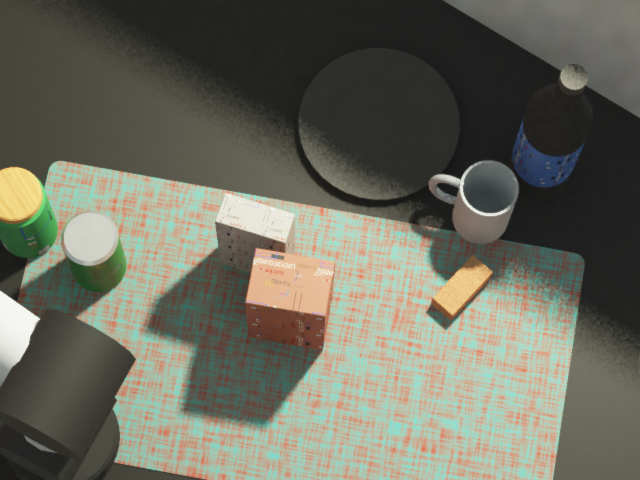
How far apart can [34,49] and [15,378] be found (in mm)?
678

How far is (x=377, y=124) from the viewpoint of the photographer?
7.735 feet

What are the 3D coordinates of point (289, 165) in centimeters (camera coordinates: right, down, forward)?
(-3.7, -9.1, 234.4)

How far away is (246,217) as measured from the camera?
7.036ft

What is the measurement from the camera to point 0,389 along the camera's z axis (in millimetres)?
1829

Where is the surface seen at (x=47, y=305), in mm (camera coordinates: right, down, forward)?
(-326, 78, 2286)

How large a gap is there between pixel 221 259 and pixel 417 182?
0.258 meters

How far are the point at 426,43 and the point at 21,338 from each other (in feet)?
2.535

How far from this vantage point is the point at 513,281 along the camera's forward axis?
230.4 cm

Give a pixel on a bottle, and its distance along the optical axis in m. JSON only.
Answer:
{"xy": [552, 134], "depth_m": 2.147}

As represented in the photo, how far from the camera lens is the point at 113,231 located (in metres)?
2.187

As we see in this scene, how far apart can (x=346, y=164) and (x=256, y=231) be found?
0.238 metres

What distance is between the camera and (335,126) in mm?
2356

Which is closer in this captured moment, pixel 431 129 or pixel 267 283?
pixel 267 283

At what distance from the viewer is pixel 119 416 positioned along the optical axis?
2248mm

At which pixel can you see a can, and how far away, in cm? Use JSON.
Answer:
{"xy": [94, 251], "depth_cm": 218.0}

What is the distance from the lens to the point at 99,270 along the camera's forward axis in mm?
2204

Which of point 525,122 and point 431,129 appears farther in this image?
point 431,129
